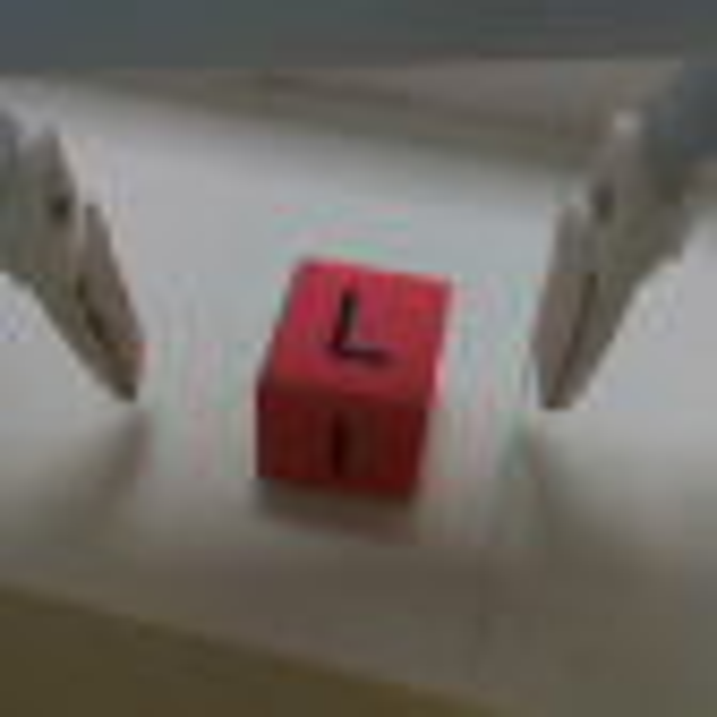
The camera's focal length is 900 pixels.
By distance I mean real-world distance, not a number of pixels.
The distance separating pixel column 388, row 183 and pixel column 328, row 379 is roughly 11.2 cm.
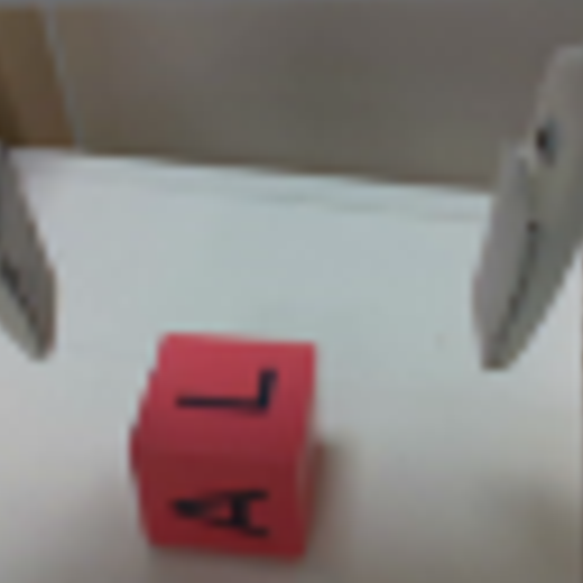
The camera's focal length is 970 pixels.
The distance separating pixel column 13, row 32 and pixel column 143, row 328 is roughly 13.7 cm.
